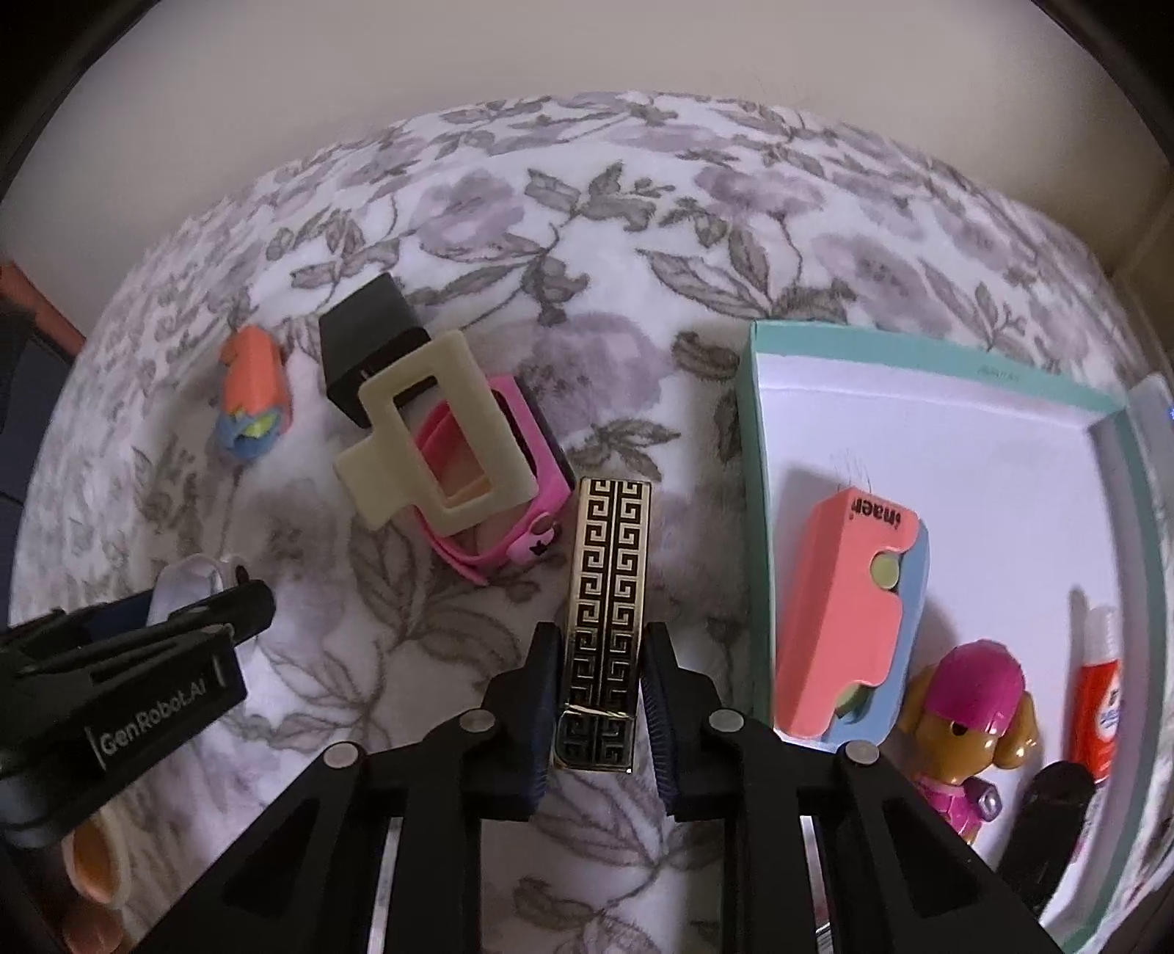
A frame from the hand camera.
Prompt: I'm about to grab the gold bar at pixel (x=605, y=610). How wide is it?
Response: about 0.019 m

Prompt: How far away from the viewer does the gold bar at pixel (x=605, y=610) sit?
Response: about 0.116 m

